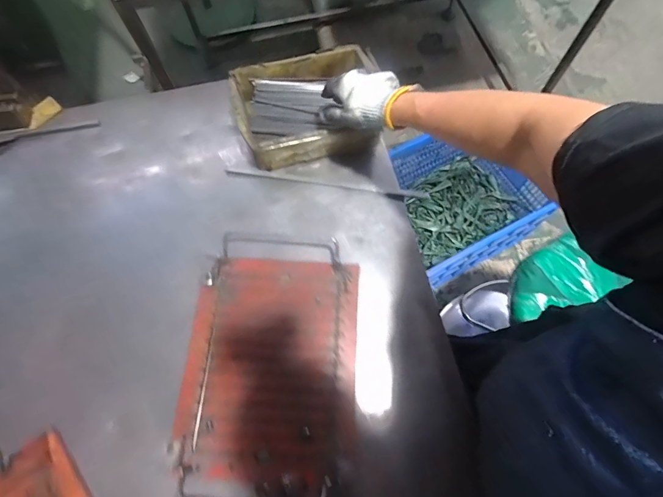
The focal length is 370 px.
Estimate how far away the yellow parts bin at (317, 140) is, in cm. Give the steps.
Edge pixels: (230, 99), (377, 68)
Actual span ≈ 27.1 cm
Span in pixels = √((377 - 230)² + (99 - 68)²) = 150 px
Distance from the camera = focal length × actual span / span in pixels = 370 × 27.1 / 150 = 66.8 cm
